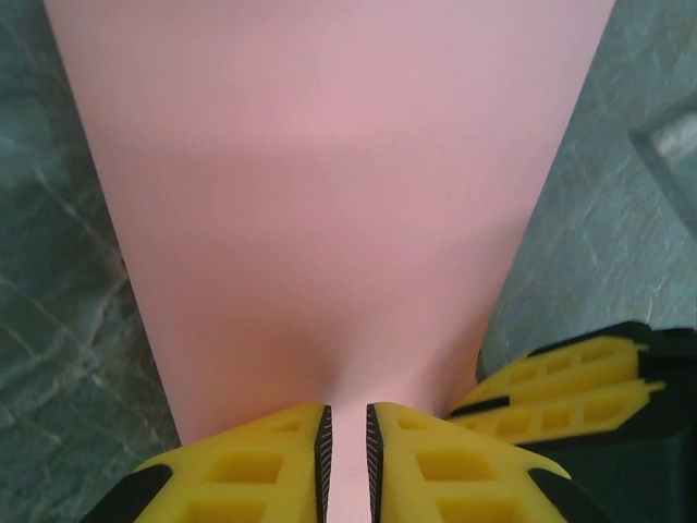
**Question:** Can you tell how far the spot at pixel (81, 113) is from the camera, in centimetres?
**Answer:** Roughly 8 centimetres from the viewpoint.

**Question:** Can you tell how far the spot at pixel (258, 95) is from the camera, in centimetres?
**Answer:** Roughly 7 centimetres from the viewpoint.

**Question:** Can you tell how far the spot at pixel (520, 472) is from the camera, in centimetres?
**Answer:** Roughly 6 centimetres from the viewpoint.

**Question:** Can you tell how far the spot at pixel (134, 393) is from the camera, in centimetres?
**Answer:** Roughly 9 centimetres from the viewpoint.

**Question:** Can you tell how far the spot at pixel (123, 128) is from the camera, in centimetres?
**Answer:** Roughly 7 centimetres from the viewpoint.

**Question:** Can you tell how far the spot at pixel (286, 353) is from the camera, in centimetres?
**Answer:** Roughly 8 centimetres from the viewpoint.

